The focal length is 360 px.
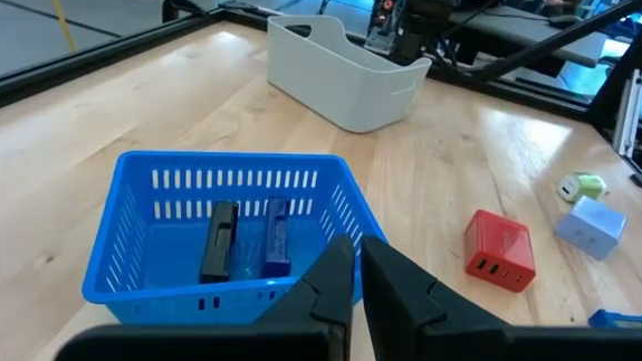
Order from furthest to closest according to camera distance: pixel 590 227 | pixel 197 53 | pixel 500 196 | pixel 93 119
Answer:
pixel 197 53, pixel 500 196, pixel 93 119, pixel 590 227

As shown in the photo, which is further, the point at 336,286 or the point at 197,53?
the point at 197,53

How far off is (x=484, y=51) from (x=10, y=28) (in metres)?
3.10

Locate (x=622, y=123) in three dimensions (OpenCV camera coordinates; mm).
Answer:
(498, -94, 590)

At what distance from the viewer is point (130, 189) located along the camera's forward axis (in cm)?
22.5

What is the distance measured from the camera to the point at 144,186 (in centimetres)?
24.1

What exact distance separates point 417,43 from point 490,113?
0.18 metres

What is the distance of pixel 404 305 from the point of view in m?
0.07

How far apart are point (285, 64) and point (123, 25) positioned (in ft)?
10.46

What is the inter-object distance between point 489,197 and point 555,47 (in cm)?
42.4

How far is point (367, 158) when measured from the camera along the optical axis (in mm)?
402

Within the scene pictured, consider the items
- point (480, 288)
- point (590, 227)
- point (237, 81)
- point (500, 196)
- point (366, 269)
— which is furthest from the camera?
point (237, 81)

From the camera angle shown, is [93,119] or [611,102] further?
[611,102]

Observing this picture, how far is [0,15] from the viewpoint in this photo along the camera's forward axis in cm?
265.0

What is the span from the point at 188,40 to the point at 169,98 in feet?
0.71

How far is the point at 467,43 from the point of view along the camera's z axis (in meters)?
0.95

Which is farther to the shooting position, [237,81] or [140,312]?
[237,81]

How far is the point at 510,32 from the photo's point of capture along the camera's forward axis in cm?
88.6

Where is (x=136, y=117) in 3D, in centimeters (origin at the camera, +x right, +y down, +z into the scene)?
(-19.2, -6.5, 37.7)

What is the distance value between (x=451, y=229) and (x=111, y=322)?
0.896 feet

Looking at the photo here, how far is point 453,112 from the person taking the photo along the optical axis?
1.862 feet

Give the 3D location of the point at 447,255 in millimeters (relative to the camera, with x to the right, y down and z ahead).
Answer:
(106, 63, 302)

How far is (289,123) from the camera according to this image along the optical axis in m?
0.43
